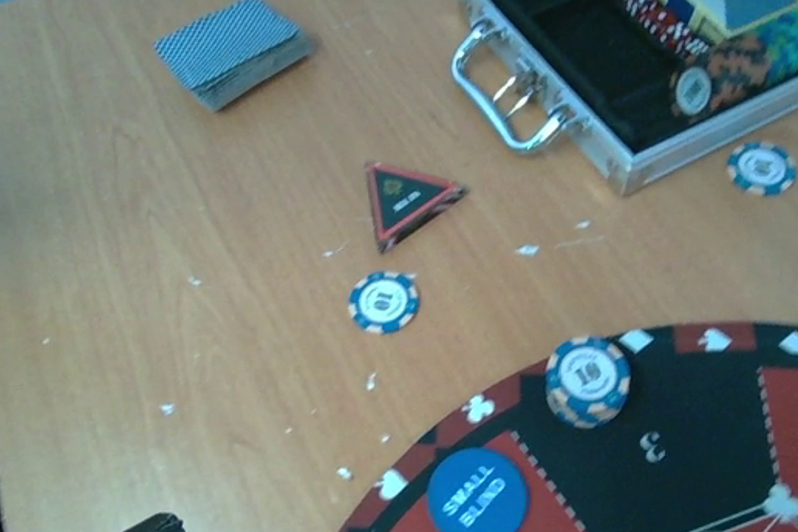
**Which is the far one, the handle or the chip located at column 382, row 305?**
That's the handle.

**Width across the chip located at column 382, row 305, please.**
I'd estimate 0.041m.

**From the camera, how far is the black triangular marker located at column 410, row 198?**
The camera is 0.371m from the black triangular marker located at column 410, row 198.

